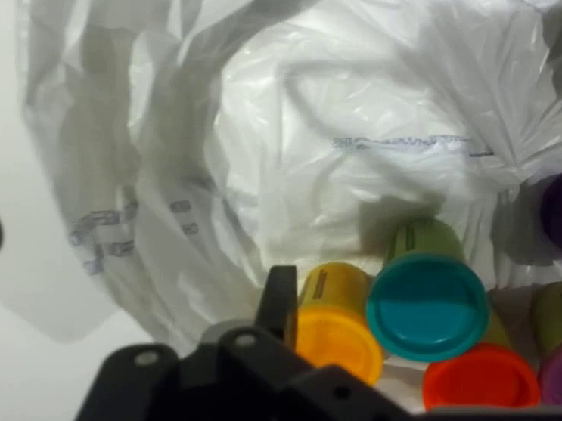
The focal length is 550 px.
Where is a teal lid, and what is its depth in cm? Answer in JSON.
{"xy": [426, 301], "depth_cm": 22.1}
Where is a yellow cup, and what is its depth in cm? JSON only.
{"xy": [335, 338], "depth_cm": 22.8}
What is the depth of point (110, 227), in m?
0.201
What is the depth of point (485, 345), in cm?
24.3
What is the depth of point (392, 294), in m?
0.223
